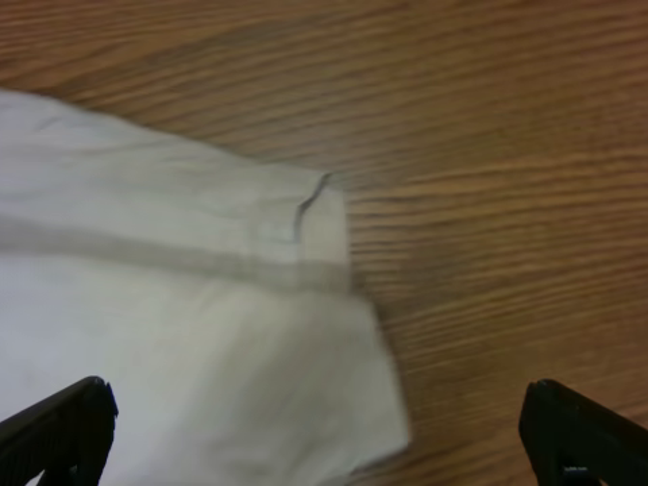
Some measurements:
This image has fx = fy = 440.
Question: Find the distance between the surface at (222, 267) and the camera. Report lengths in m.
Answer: 0.267

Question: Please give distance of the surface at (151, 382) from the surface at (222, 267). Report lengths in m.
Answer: 0.078

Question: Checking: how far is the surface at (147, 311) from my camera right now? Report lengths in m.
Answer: 0.261

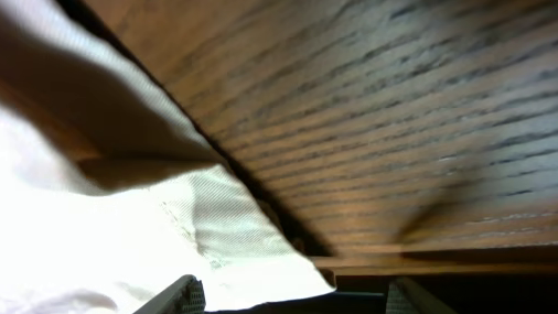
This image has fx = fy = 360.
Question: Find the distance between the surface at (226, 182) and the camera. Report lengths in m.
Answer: 0.079

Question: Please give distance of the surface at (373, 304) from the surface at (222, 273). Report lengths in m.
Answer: 0.048

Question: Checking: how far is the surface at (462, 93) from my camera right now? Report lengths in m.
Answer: 0.046

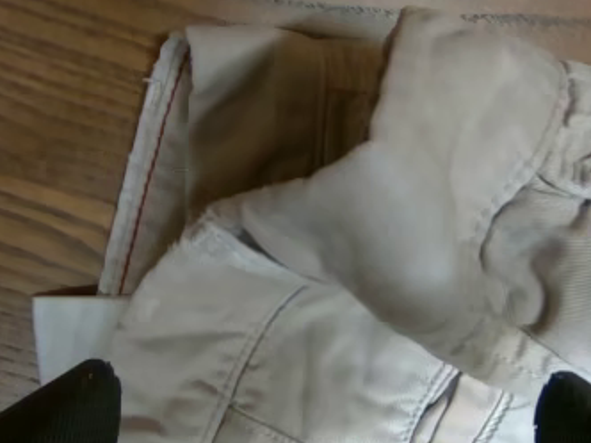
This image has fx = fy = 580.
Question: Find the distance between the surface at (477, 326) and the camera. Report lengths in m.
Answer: 0.153

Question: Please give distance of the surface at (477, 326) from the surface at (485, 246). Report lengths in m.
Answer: 0.024

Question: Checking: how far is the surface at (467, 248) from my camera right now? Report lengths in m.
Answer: 0.155

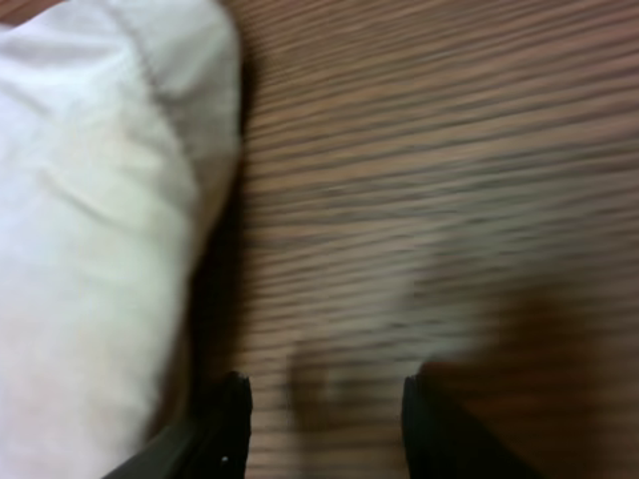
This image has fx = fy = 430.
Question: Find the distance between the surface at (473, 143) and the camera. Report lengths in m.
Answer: 0.115

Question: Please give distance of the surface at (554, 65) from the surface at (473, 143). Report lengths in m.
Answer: 0.028

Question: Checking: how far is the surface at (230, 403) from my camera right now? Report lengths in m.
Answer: 0.080

